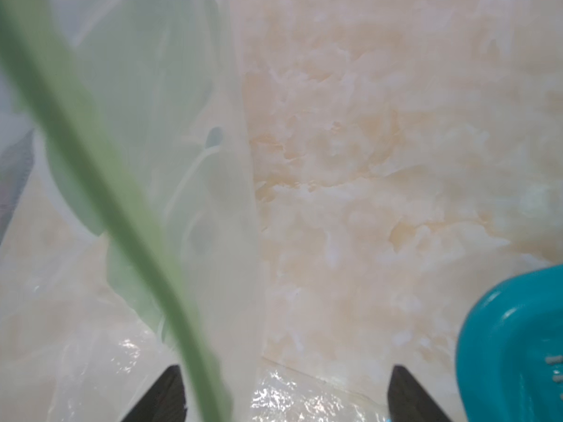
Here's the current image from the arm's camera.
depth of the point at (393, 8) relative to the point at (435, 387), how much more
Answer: 5.8 centimetres.
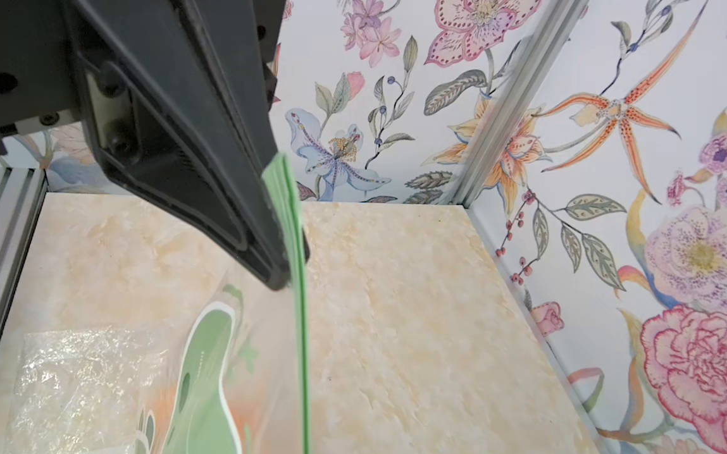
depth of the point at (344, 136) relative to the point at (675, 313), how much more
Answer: 18.9 centimetres.
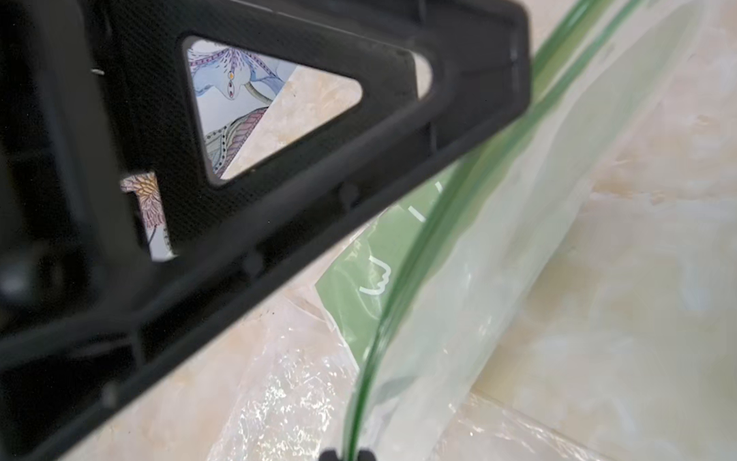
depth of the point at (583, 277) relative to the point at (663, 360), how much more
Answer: 3.4 centimetres.
